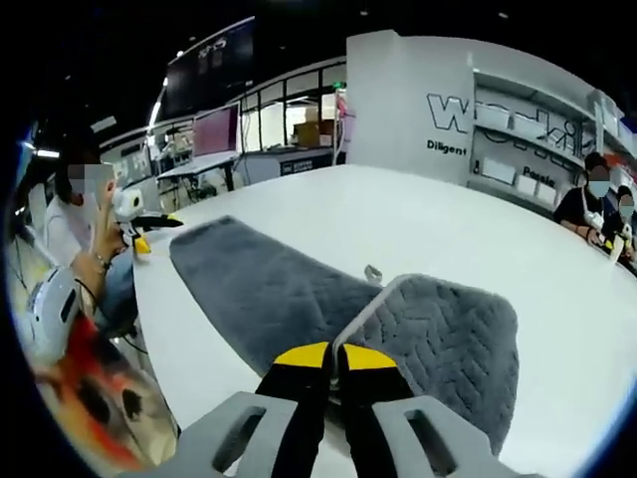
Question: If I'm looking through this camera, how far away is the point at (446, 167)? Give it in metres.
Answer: Maybe 2.156 m.

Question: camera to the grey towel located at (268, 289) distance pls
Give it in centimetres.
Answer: The camera is 26.7 cm from the grey towel located at (268, 289).

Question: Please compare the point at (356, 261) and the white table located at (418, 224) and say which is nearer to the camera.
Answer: That's the point at (356, 261).

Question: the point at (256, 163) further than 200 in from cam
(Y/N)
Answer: N

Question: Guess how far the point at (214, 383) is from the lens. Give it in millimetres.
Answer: It's 149 mm away.

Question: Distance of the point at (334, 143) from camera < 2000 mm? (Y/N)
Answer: N

